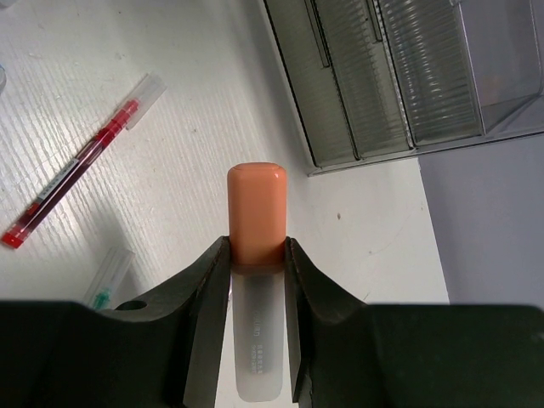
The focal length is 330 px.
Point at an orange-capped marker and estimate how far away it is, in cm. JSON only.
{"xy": [256, 208], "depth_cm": 12.8}
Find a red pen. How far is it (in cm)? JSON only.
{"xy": [76, 166], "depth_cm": 19.6}
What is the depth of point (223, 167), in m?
0.274
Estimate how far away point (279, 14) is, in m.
0.294
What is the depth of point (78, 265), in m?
0.199
